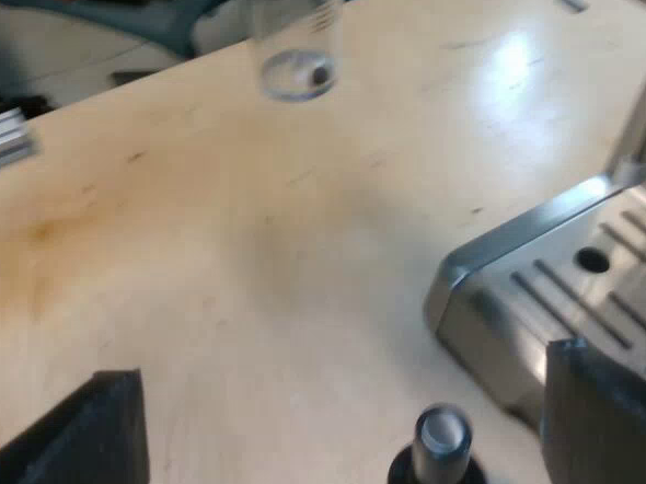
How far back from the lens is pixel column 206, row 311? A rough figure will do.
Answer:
17 in.
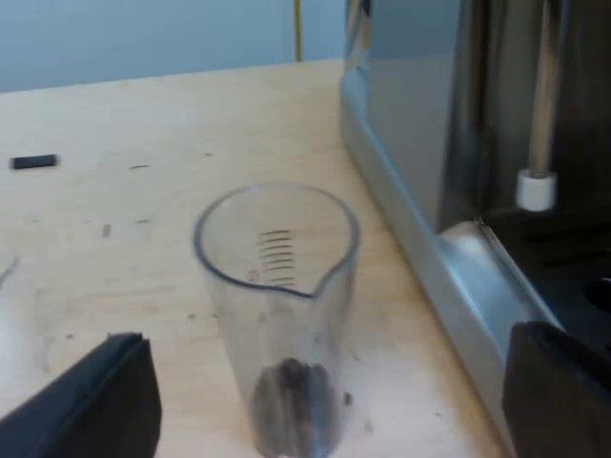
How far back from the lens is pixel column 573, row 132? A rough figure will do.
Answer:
10 in.
